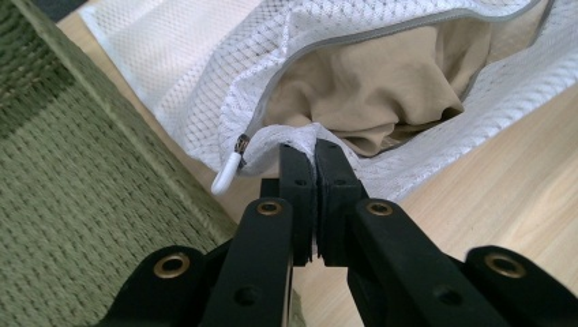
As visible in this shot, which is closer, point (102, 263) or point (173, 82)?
point (102, 263)

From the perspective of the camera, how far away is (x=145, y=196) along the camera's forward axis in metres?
0.295

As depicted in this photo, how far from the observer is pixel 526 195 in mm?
275

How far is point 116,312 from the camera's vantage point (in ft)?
0.159

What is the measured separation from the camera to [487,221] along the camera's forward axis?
0.270m

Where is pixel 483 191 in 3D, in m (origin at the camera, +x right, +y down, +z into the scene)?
(0.183, 0.026, 0.278)

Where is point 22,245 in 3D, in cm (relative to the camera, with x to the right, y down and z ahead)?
(-26.3, 8.1, 29.0)

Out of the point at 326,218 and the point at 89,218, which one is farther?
the point at 89,218

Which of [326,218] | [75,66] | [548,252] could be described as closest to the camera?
[326,218]

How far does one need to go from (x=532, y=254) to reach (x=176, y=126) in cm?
35.7

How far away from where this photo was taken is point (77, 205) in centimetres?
29.8

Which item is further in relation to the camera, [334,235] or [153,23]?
[153,23]

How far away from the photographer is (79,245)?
11.25 inches

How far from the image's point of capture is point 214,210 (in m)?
0.233

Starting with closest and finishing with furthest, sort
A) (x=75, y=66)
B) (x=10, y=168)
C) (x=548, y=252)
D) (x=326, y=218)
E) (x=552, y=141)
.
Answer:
(x=326, y=218), (x=75, y=66), (x=548, y=252), (x=552, y=141), (x=10, y=168)

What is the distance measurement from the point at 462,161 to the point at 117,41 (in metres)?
0.401

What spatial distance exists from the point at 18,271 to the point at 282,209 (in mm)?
345

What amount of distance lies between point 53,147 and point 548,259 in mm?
498

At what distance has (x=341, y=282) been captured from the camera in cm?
26.3

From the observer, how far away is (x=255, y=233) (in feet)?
0.218

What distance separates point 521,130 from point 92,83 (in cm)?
38.2

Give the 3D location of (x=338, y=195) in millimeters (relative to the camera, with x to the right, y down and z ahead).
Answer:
(14, 9, 85)

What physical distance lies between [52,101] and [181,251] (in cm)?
37.5
